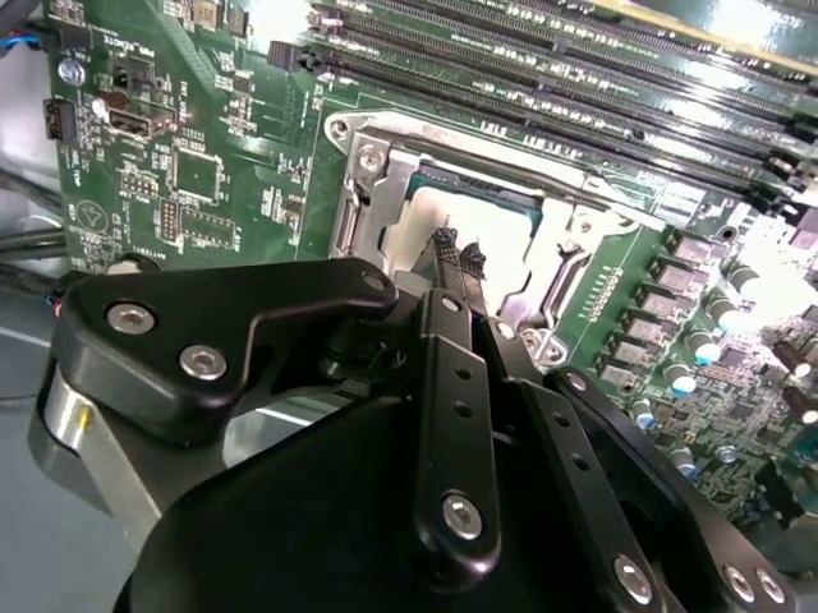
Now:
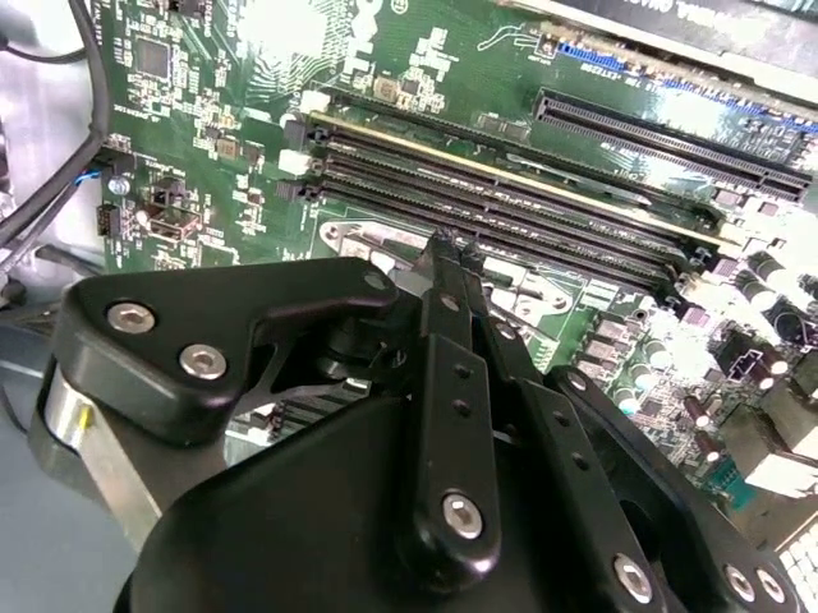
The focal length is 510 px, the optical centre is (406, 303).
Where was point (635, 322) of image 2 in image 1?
[721, 243]
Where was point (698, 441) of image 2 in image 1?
[788, 399]
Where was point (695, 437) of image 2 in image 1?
[784, 394]
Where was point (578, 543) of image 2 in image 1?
on the gripper
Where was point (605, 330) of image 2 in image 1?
[685, 250]
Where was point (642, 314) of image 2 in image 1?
[730, 233]
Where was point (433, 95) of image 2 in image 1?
out of view
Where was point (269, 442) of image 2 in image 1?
hidden
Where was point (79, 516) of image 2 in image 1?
[21, 489]
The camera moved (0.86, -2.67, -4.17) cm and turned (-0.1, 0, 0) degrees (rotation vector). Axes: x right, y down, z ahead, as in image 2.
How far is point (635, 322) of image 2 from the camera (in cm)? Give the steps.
Same point in image 1: (721, 243)
Lens distortion: small
With the camera's turn undone = (721, 243) rotated by (0.1, 0, 0) degrees = (721, 242)
Disparity in x = 721 − 635 = 86 px
Pixels from centre = 721 − 406 = 315 px
Depth = (focal length × move right − pixels from centre × move ahead) ÷ disparity = (510 × 0.86 − 315 × (-4.17)) ÷ 86 = (438.6 − (-1313.55)) ÷ 86 = 1752.15 ÷ 86 = 20.4 cm
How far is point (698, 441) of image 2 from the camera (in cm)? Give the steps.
Same point in image 1: (788, 399)
Lens distortion: small
With the camera's turn undone = (788, 399) rotated by (0.1, 0, 0) degrees = (788, 398)
Disparity in x = 788 − 698 = 90 px
Pixels from centre = 788 − 406 = 382 px
Depth = (focal length × move right − pixels from centre × move ahead) ÷ disparity = (510 × 0.86 − 382 × (-4.17)) ÷ 90 = (438.6 − (-1592.94)) ÷ 90 = 2031.54 ÷ 90 = 22.6 cm
